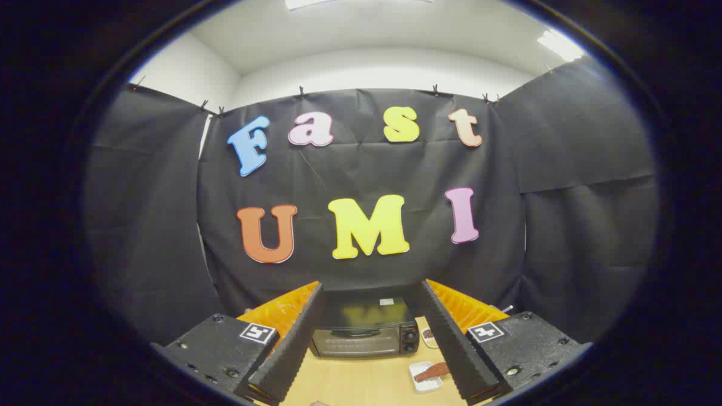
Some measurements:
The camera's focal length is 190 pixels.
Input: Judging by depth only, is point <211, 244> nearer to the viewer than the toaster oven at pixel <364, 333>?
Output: No.
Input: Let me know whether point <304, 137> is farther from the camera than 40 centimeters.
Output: Yes.
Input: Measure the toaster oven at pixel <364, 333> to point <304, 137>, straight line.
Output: 97.3 centimeters.
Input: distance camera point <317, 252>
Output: 82.2 centimeters.
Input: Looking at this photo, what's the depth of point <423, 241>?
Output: 83.4 centimeters.
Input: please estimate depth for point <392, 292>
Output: 78.4 centimeters.
